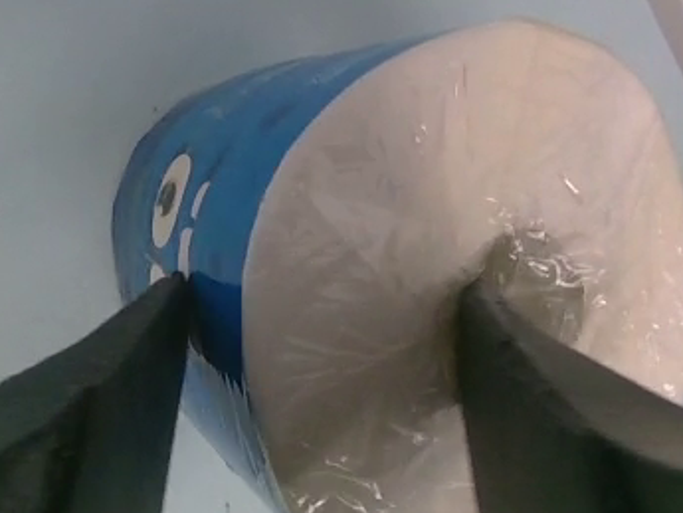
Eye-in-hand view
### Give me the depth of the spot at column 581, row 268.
15.0 centimeters.

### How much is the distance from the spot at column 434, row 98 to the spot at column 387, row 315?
3.8 centimeters.

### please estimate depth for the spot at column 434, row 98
13.0 centimeters.

